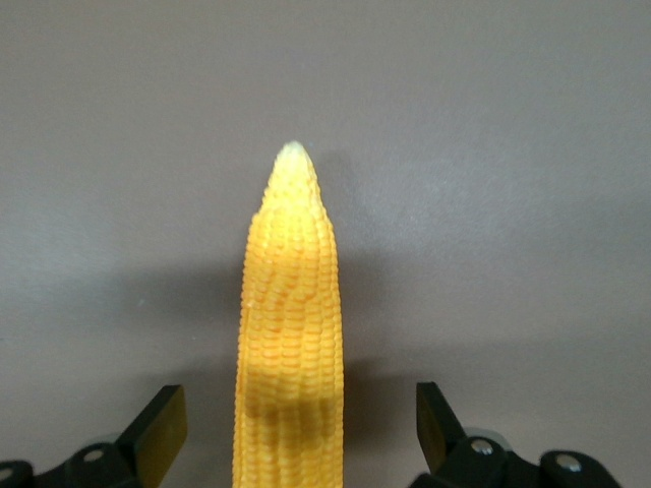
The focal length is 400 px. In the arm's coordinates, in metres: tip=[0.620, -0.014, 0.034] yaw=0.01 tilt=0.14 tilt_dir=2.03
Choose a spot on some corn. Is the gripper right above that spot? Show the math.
Corn: pixel (288, 442)
Spot straight below the gripper: (302, 388)
Error right in the picture ≈ -0.006 m
Error up in the picture ≈ -0.021 m
Picture right, in the arm's axes = (cos(yaw), sin(yaw)) = (cos(0.01), sin(0.01)) = (1.000, 0.010)
Picture up, in the arm's axes = (-sin(yaw), cos(yaw)) = (-0.010, 1.000)
Move = error right × picture right + error up × picture up = -0.006 × (1.000, 0.010) + (-0.021) × (-0.010, 1.000) = (-0.006, -0.021) m
Goal = tip + move = (0.620, -0.014) + (-0.006, -0.021) = (0.614, -0.035) m
Length of the move = √((-0.006)² + (-0.021)²) = 0.022 m
Lined up (within 0.02 m)? 0.022 ≥ 0.02, so no
